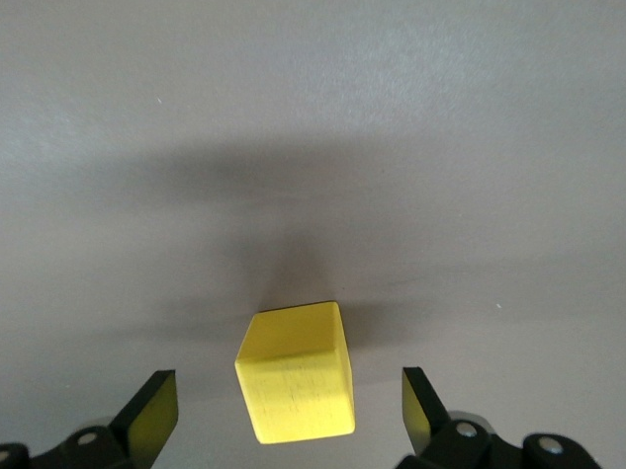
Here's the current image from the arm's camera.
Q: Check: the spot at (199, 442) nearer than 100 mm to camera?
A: No.
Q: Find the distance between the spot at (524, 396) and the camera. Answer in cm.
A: Roughly 22 cm from the viewpoint.
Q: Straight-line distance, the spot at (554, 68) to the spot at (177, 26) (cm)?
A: It comes to 18 cm.
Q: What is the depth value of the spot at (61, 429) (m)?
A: Estimated at 0.25 m.
